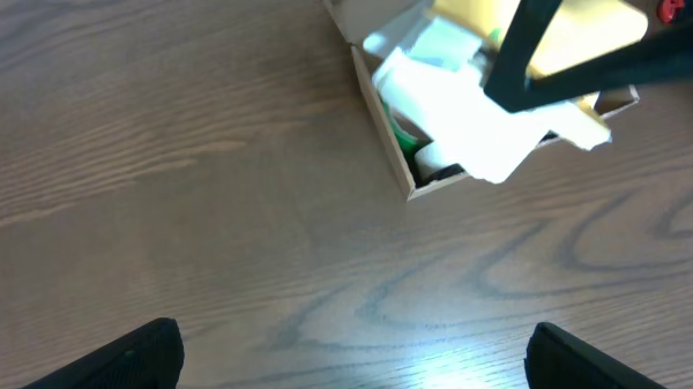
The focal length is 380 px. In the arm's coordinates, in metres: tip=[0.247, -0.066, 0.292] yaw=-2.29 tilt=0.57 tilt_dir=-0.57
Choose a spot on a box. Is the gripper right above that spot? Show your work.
Box: pixel (352, 23)
Spot straight below the gripper: (375, 271)
Gap right in the image ≈ -0.018 m
Gap up in the image ≈ 0.215 m
Image right, in the arm's axes = (cos(yaw), sin(yaw)) = (cos(-2.29), sin(-2.29)) = (-0.659, -0.752)
Image up, in the arm's axes = (-sin(yaw), cos(yaw)) = (0.752, -0.659)
Move = gap right × image right + gap up × image up = -0.018 × (-0.659, -0.752) + 0.215 × (0.752, -0.659) = (0.174, -0.128) m
New position = tip + move = (0.247, -0.066) + (0.174, -0.128) = (0.421, -0.194) m
Length of the move = √(0.174² + (-0.128)²) = 0.216 m
Lined up (within 0.02 m)? 0.216 ≥ 0.02, so no
